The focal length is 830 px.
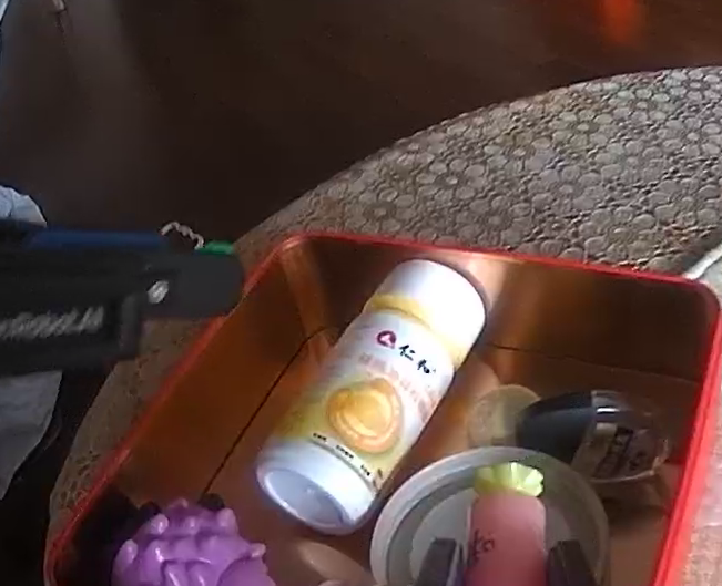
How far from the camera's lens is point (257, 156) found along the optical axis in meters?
1.59

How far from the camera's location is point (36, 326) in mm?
147

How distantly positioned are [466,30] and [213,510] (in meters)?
1.73

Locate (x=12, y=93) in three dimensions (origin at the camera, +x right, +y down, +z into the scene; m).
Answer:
(-1.047, -0.596, 2.257)

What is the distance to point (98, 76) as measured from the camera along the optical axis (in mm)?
2145

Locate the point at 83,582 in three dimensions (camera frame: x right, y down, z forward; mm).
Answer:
(-95, 92, 252)

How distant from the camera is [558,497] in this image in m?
0.26

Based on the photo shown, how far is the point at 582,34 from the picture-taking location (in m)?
1.70

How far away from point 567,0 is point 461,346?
1766 mm

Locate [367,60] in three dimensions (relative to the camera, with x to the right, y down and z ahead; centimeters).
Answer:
(0.3, -51.9, 180.4)

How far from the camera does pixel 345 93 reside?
1708 millimetres

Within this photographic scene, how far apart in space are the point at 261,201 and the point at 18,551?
81.7 centimetres

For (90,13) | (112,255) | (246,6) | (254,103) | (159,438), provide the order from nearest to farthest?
(112,255) < (159,438) < (254,103) < (246,6) < (90,13)

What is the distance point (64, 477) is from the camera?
14.52 inches

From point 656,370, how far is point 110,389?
10.38 inches

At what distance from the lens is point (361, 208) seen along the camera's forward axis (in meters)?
0.47

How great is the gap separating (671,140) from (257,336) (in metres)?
0.28

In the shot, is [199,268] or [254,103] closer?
[199,268]

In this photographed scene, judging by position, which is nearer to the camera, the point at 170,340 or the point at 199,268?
the point at 199,268

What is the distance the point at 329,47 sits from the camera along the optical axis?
6.289 ft

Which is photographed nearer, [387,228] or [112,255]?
[112,255]

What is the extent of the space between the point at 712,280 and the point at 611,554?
0.16 m

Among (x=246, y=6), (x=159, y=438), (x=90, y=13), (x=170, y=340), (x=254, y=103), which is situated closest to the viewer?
(x=159, y=438)
